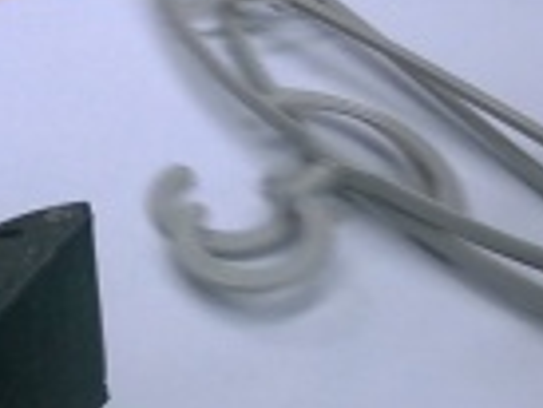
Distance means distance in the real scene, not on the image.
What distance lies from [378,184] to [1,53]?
207 mm

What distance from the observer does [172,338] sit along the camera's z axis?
0.32 m

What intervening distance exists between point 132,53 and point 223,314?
191 millimetres

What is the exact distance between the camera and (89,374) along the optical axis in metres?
0.10

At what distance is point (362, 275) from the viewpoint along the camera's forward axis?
0.36 m

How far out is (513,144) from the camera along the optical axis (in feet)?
1.45

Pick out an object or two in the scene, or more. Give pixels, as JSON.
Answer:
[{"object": "loose hangers", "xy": [402, 192]}]

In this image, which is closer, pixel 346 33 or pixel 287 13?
pixel 346 33

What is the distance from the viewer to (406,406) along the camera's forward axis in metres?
0.31

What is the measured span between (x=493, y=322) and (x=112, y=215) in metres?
0.16

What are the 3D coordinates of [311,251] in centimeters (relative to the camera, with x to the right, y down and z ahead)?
(1.7, 1.9, 34.5)

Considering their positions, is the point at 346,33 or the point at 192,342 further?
the point at 346,33

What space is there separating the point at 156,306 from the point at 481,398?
0.418 feet

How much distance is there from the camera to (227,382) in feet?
1.01

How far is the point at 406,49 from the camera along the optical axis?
47.1cm

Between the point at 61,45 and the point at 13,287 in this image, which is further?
the point at 61,45

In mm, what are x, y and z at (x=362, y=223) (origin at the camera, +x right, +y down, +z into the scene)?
(42, 9, 387)

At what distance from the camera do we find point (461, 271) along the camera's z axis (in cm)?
37.3
